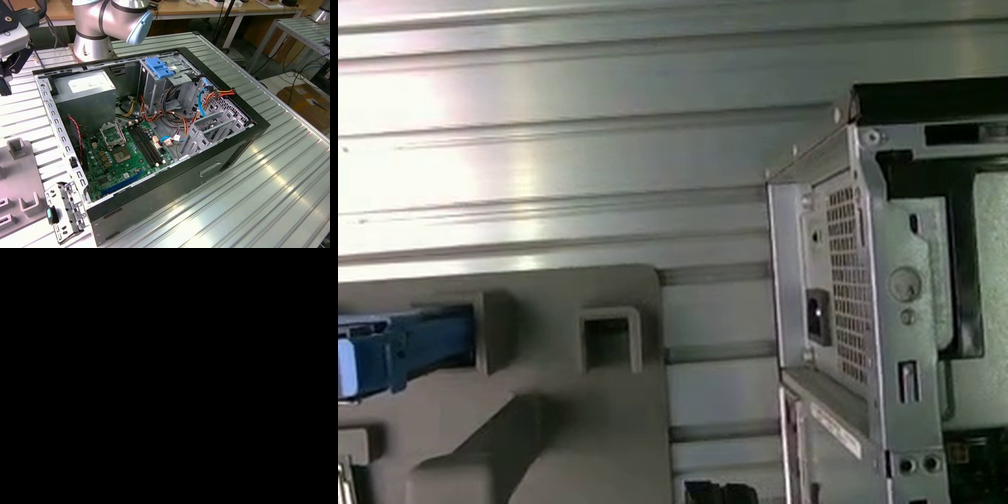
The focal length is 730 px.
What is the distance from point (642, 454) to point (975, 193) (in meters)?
0.219

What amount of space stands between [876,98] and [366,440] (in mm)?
283

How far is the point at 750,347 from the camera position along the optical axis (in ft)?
1.228

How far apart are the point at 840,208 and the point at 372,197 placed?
235 mm

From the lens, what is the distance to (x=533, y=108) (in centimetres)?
37.4

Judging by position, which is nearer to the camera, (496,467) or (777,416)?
(496,467)

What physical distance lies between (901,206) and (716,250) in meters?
0.177

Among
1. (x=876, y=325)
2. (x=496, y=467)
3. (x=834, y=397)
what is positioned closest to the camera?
(x=876, y=325)

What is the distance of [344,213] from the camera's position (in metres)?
0.371

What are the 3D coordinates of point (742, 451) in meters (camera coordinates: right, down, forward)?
(0.035, 0.101, 0.373)

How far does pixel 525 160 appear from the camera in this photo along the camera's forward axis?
0.374 meters

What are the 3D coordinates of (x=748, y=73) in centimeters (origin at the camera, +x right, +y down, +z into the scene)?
(3.9, -9.3, 37.7)

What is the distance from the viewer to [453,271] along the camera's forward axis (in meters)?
0.372

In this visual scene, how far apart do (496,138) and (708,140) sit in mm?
109

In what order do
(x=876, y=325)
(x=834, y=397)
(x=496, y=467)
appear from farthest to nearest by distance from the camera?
(x=834, y=397) → (x=496, y=467) → (x=876, y=325)

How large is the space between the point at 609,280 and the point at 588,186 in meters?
0.050

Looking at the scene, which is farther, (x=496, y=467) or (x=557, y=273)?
(x=557, y=273)

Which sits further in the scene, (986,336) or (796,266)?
(796,266)

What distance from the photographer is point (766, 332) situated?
37.4 cm

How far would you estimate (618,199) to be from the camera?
0.374 metres

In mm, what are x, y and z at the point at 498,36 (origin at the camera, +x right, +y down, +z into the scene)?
(-90, -111, 374)

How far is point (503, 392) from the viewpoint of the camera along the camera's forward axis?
365mm

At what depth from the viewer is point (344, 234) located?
1.218ft
